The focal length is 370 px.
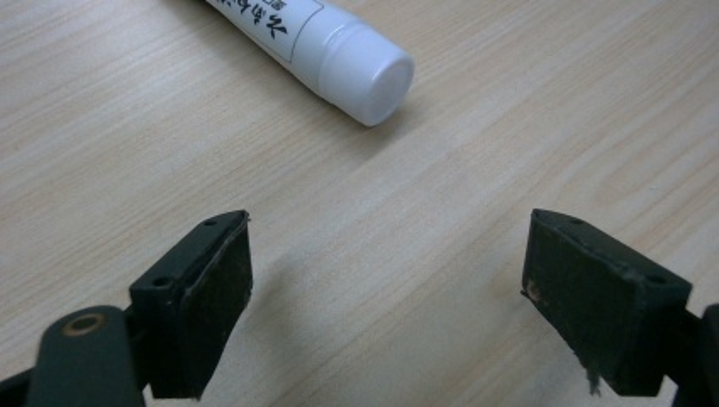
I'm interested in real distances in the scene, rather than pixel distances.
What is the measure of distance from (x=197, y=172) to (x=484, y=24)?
0.131 metres

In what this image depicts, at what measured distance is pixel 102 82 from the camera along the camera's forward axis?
14.8cm

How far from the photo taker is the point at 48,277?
0.114 metres

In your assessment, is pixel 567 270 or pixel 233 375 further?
pixel 233 375

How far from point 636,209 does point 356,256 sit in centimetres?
9.2

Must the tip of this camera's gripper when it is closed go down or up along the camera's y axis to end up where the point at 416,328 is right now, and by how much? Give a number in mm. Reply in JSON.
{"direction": "down", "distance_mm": 28}

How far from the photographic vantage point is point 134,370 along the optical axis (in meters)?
0.049

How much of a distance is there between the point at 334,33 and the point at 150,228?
0.287 feet

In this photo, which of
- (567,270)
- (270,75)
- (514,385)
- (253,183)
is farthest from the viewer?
(270,75)

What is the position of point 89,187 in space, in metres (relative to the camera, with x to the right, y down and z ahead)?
(-0.094, -0.006, 0.127)

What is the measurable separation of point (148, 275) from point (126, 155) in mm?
89

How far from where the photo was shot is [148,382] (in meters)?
0.064

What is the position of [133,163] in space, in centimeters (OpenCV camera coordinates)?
(-8.1, -1.4, 13.1)

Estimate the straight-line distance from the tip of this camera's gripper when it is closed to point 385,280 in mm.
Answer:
16

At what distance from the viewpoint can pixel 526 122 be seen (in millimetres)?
134

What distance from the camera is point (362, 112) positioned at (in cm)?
12.1

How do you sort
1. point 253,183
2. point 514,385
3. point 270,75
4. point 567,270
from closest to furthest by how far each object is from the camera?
point 567,270, point 514,385, point 253,183, point 270,75

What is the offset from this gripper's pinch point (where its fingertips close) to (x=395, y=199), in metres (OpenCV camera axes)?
(0.002, -0.009, 0.009)

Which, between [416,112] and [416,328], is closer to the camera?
[416,328]

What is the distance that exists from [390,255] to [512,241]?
3.9 centimetres

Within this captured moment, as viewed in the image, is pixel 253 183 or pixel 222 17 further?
pixel 222 17

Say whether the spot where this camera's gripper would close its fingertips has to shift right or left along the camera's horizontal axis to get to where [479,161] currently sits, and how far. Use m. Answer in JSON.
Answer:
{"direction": "right", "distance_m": 0.032}

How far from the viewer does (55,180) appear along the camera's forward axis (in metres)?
0.129

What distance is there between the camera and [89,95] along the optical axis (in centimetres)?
14.5

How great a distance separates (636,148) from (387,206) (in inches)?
3.58

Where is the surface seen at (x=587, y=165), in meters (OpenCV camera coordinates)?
(0.079, -0.013, 0.126)

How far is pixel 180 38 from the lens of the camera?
0.518 feet
